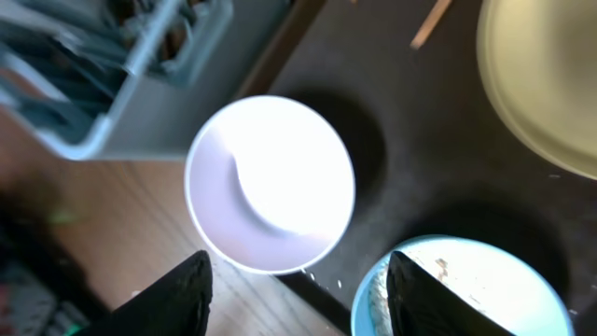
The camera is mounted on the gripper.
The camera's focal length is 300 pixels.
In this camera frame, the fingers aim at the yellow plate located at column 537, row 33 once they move up.
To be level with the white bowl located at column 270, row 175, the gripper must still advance 15.0 centimeters.
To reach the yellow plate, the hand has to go right.
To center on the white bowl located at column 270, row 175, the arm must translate left.
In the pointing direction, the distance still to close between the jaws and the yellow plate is 14.6 centimeters.
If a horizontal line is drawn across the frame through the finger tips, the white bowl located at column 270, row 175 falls above it.
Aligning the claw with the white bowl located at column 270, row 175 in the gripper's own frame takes 2.1 centimeters to the left and 3.8 centimeters down.
